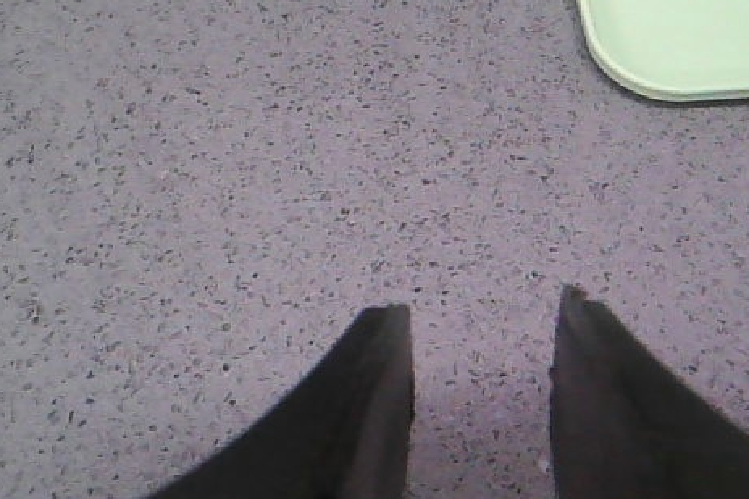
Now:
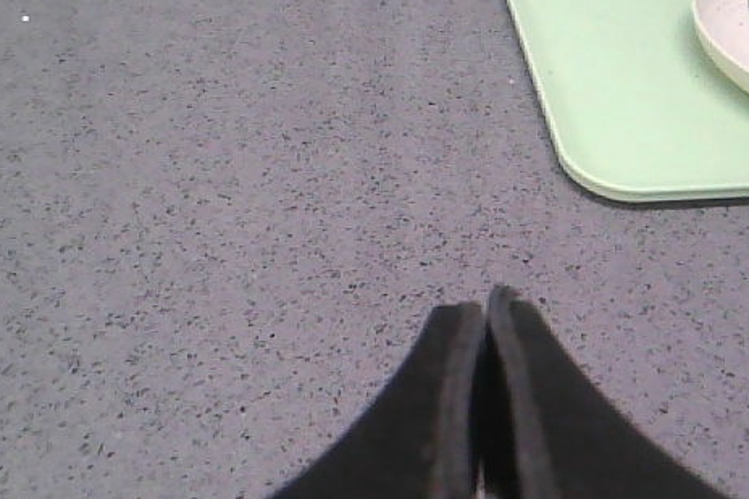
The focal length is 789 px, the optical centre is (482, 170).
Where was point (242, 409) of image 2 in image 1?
[225, 367]
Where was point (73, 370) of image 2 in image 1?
[33, 319]
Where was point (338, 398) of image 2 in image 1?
hidden
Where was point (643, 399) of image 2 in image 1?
[671, 354]
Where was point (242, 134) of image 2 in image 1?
[210, 4]
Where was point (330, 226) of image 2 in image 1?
[317, 132]
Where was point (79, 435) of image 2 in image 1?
[47, 400]
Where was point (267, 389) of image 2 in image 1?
[251, 344]
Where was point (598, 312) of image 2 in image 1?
[624, 244]
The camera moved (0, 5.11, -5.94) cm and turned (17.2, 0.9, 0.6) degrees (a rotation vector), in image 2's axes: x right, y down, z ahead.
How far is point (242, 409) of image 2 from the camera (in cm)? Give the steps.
Match in image 1: (225, 367)
Lens distortion: small
Without the rotation = (225, 367) rotated by (-17.2, -0.9, -0.6) degrees = (179, 654)
Disparity in y = 654 - 409 = 245 px
Pixels from centre = 654 - 170 = 484 px
Depth = (focal length · move down - pixels from centre · move ahead) / disparity = (789 · 5.11 - 484 · (-5.94)) / 245 = (4031.79 - (-2874.96)) / 245 = 6906.75 / 245 = 28.2 cm
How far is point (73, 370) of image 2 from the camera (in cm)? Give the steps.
Match in image 1: (33, 319)
Lens distortion: small
Without the rotation = (33, 319) rotated by (-17.2, -0.9, -0.6) degrees = (-33, 596)
Disparity in y = 596 - 370 = 226 px
Pixels from centre = 596 - 170 = 426 px
Depth = (focal length · move down - pixels from centre · move ahead) / disparity = (789 · 5.11 - 426 · (-5.94)) / 226 = (4031.79 - (-2530.44)) / 226 = 6562.23 / 226 = 29.0 cm
